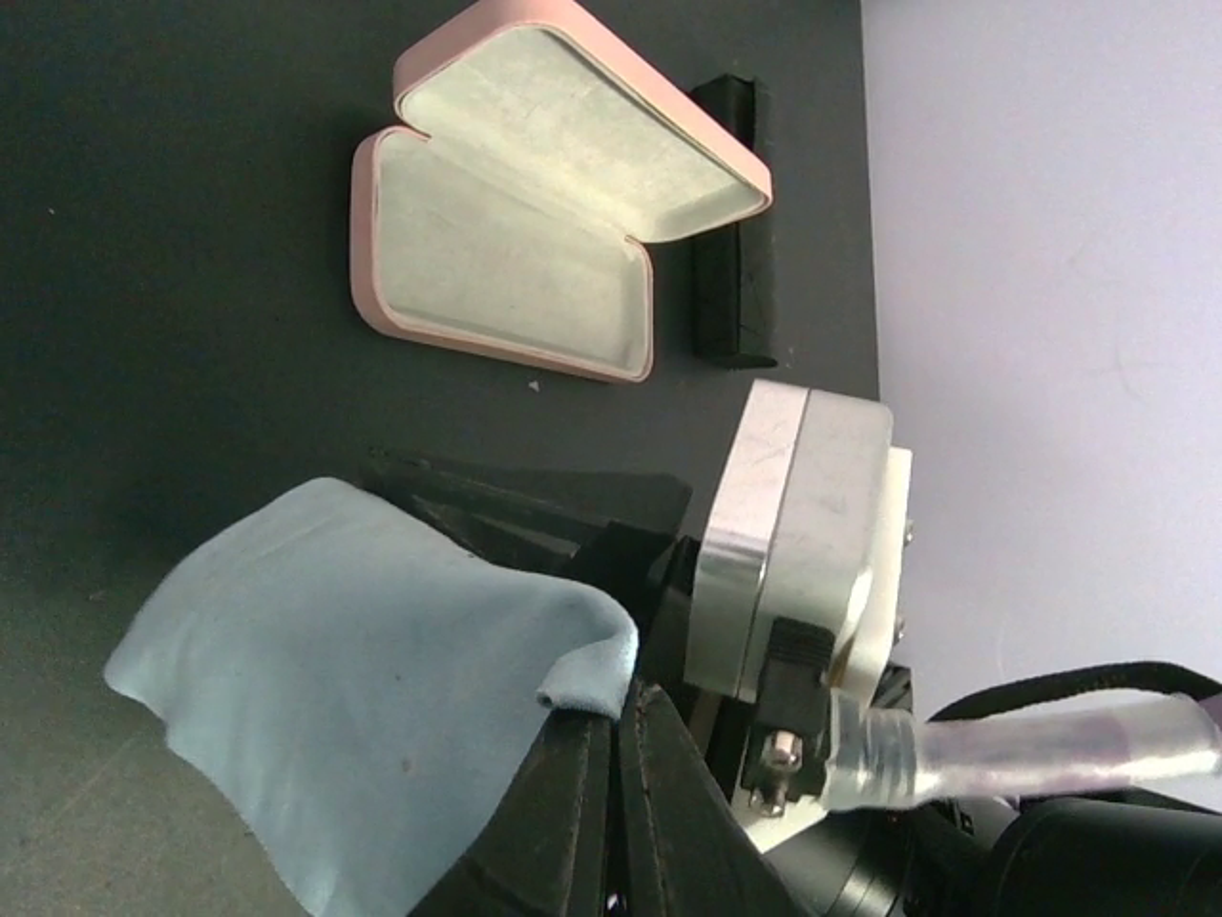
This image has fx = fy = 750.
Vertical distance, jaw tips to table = 15.6 centimetres
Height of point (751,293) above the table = 3.3 centimetres
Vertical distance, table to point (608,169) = 4.1 centimetres
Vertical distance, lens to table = 21.2 centimetres
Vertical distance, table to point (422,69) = 3.6 centimetres
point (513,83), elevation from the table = 5.3 centimetres
